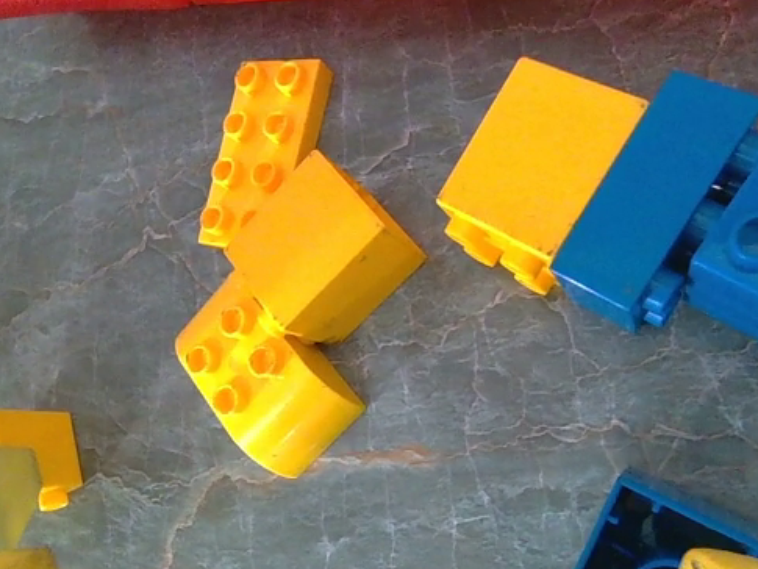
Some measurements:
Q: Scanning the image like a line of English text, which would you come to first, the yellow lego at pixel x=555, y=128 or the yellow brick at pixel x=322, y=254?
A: the yellow brick
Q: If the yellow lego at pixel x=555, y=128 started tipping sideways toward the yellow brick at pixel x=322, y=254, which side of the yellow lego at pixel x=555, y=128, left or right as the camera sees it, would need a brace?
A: left
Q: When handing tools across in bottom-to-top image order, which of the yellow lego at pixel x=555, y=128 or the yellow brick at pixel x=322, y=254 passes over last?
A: the yellow lego
